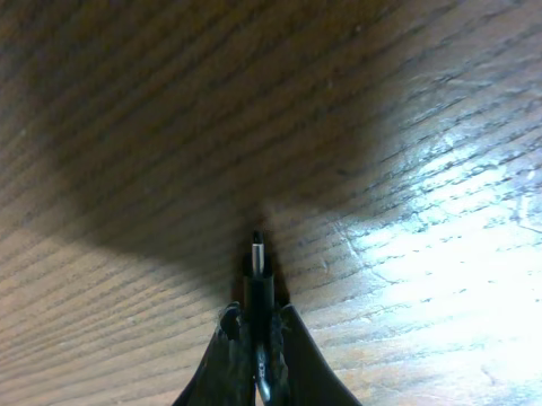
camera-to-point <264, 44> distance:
61 millimeters.
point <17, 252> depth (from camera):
93 millimeters.
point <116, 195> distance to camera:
80 millimeters.
